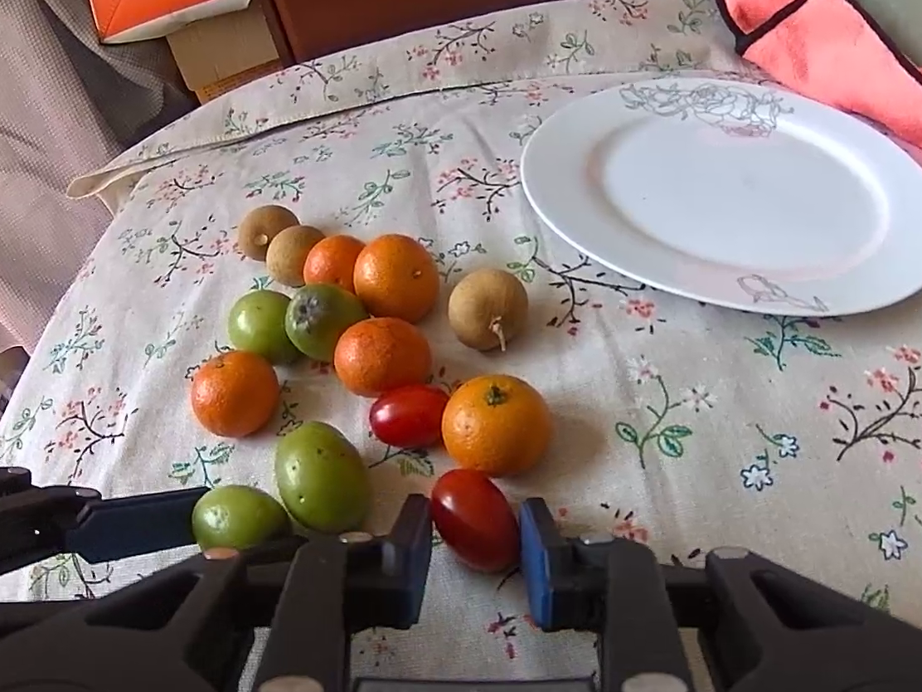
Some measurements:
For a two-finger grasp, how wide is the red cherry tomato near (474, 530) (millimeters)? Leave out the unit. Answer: 19
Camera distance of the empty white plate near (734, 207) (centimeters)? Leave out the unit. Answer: 25.0
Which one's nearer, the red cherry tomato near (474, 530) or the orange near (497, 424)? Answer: red cherry tomato
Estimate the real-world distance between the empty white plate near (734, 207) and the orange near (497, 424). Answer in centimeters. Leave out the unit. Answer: 16.0
